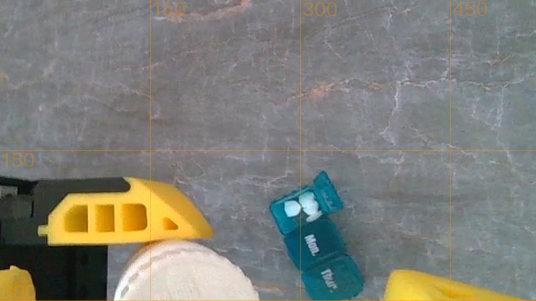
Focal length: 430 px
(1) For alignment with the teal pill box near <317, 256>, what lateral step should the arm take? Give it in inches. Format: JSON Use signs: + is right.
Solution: {"right_in": 3.2}
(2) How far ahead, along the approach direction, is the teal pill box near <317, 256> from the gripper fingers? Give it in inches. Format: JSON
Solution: {"answer_in": 7.0}
